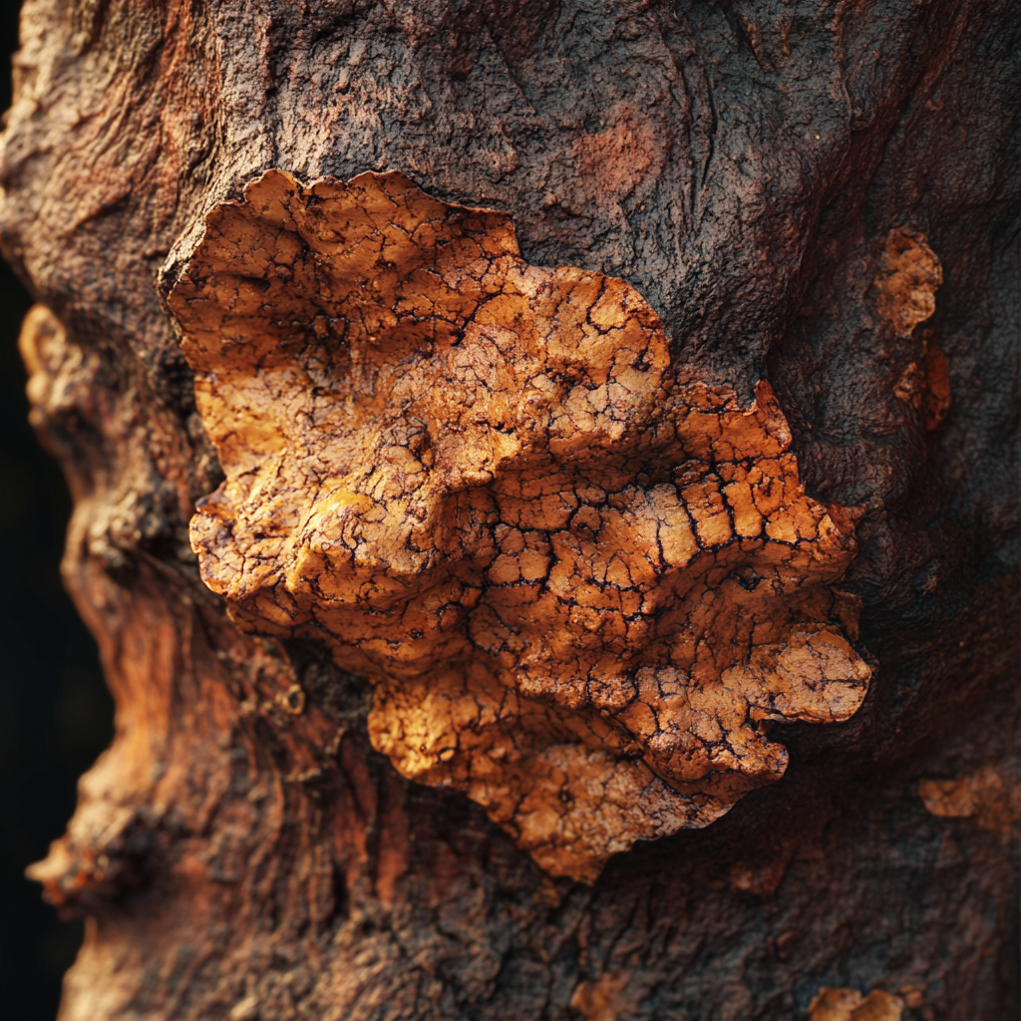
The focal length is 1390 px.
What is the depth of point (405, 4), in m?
0.321
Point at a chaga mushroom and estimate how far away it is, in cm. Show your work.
Location: (507, 512)
Opposite edges: (210, 226), (777, 773)
Apparent span = √((777 - 210)² + (773 - 226)²) = 788 px
Physical span ≈ 19.0 cm
Distance from the camera = focal length × physical span / apparent span = 1390 × 19.0 / 788 = 33.5 cm
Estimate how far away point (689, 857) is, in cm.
36.5
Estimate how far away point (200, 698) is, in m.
0.430
